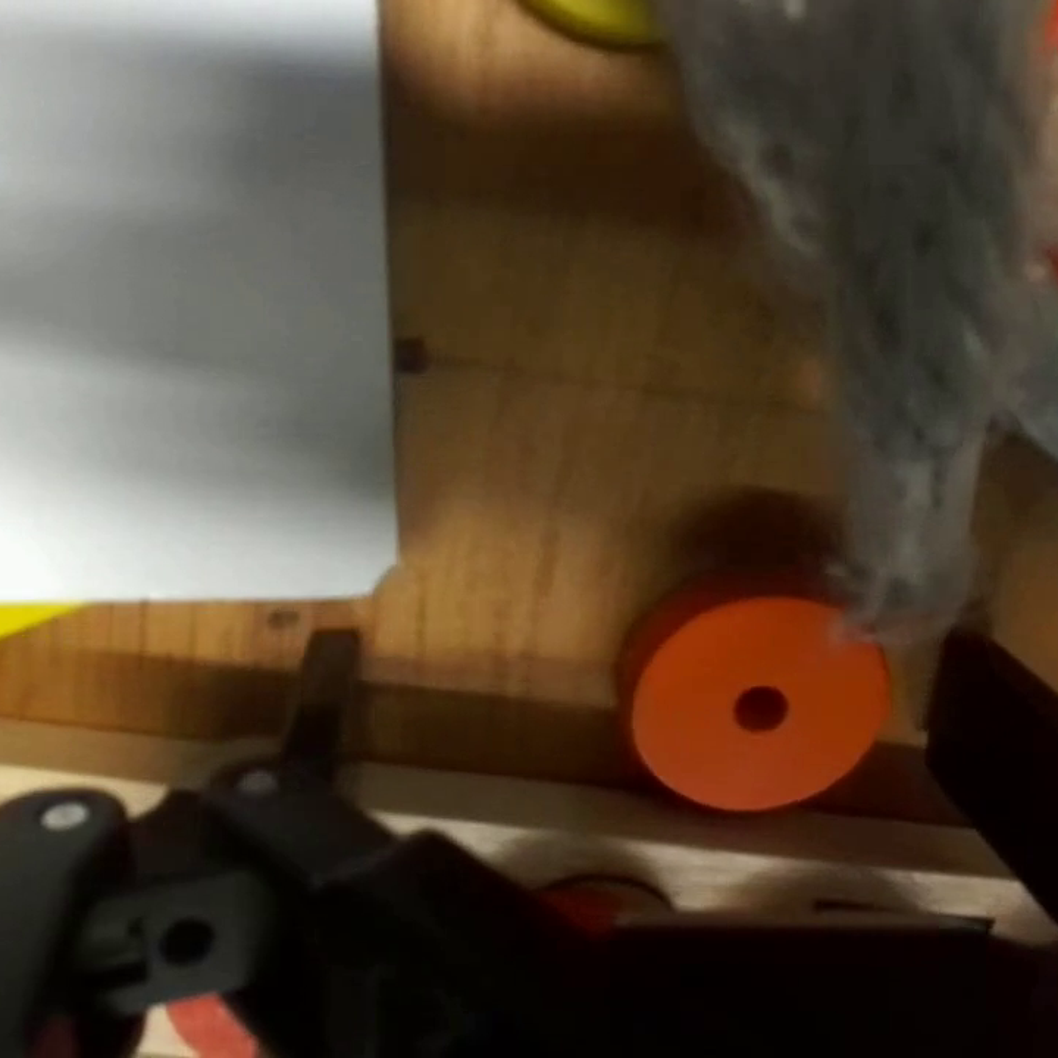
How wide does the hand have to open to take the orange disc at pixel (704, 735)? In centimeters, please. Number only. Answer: 3.6
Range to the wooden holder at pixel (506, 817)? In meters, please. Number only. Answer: 0.154
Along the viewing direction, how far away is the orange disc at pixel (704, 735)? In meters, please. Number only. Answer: 0.147
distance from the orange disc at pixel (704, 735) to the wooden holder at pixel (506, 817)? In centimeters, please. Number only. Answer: 3.1
